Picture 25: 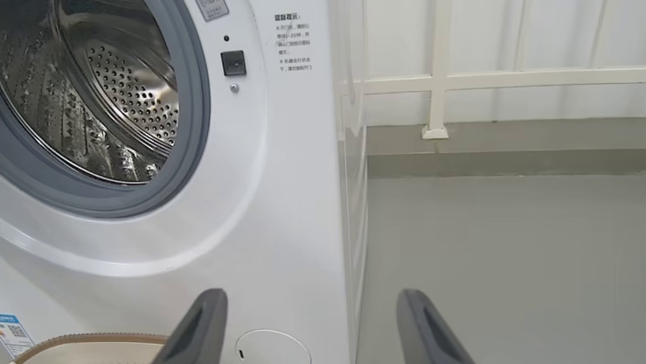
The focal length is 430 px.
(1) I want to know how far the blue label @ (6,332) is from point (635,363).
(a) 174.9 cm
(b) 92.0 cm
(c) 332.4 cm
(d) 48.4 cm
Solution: b
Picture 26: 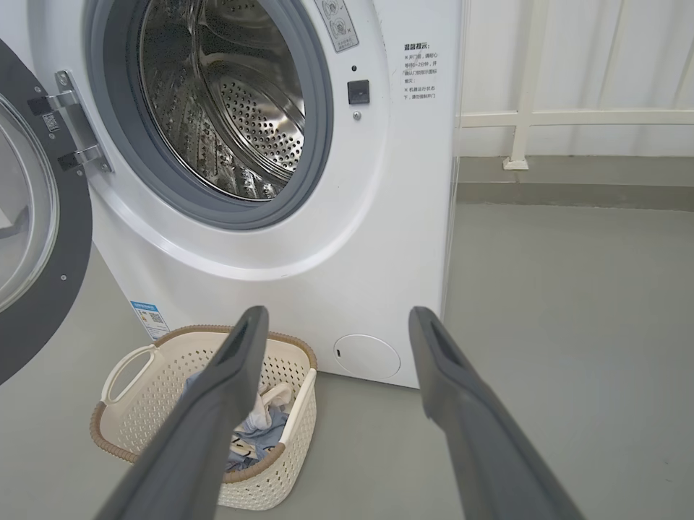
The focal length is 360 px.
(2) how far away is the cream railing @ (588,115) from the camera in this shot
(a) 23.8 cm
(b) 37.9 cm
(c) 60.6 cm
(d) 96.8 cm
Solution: d
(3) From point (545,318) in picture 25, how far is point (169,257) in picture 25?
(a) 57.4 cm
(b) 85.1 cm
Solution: a
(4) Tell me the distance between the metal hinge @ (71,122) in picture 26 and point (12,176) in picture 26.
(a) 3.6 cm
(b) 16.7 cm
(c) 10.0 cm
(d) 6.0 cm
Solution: c
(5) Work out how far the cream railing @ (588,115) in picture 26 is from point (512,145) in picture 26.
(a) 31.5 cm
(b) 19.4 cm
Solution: b
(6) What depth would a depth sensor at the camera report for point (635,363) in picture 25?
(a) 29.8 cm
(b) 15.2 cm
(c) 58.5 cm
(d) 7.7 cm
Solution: c
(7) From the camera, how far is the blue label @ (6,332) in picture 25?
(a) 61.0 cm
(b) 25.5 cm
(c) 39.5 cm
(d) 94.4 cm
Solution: a
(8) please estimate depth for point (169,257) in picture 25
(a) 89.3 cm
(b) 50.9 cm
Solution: b
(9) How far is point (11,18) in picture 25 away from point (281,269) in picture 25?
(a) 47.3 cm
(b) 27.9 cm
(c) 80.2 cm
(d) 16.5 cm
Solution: a
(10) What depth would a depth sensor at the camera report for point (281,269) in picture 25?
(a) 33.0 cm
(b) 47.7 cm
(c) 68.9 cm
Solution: b
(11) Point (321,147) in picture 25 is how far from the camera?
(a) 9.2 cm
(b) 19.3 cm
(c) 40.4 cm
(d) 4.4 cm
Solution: c
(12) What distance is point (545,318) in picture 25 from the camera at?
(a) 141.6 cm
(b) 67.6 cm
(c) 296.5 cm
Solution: b
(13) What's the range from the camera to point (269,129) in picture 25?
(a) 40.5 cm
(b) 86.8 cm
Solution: a
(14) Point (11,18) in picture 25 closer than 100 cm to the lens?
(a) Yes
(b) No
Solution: a
